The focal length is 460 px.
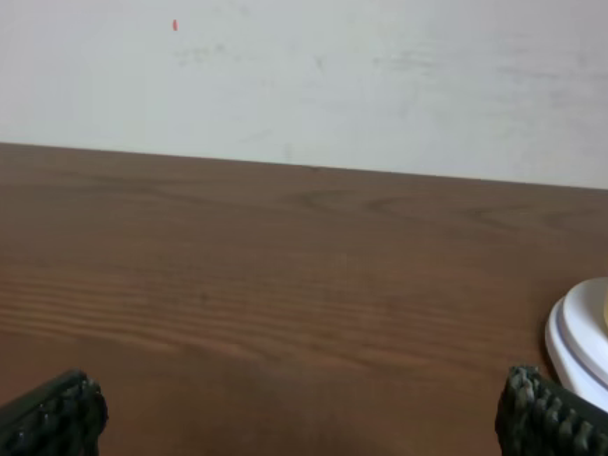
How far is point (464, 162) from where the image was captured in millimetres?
608

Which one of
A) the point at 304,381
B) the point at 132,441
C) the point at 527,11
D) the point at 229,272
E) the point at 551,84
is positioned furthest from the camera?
the point at 551,84

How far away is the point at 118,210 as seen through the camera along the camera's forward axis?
49.1 cm

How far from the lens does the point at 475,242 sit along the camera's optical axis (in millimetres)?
471

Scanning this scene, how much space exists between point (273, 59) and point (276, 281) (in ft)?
0.978

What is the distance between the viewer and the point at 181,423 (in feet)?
0.897

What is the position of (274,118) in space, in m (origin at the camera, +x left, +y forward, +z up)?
(0.038, 0.594, 0.142)

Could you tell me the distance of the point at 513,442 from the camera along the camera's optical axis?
9.0 centimetres

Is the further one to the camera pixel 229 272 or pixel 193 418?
pixel 229 272

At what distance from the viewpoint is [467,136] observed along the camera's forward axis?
0.590 metres

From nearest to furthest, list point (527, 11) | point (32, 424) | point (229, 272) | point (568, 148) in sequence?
point (32, 424) → point (229, 272) → point (527, 11) → point (568, 148)

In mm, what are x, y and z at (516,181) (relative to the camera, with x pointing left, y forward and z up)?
(-289, 616, 64)

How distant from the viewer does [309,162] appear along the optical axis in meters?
0.623

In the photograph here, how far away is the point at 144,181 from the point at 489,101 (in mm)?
437

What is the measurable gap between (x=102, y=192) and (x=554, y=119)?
0.559 meters

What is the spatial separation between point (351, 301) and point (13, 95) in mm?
533

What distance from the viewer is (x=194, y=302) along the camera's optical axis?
0.368 metres

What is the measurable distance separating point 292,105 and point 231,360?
36.6 centimetres

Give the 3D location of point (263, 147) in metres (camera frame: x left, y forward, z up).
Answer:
(0.055, 0.615, 0.108)

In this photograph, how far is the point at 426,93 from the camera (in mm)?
565

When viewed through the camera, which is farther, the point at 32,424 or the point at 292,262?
the point at 292,262

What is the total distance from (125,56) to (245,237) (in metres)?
0.295

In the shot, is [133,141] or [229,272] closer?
[229,272]
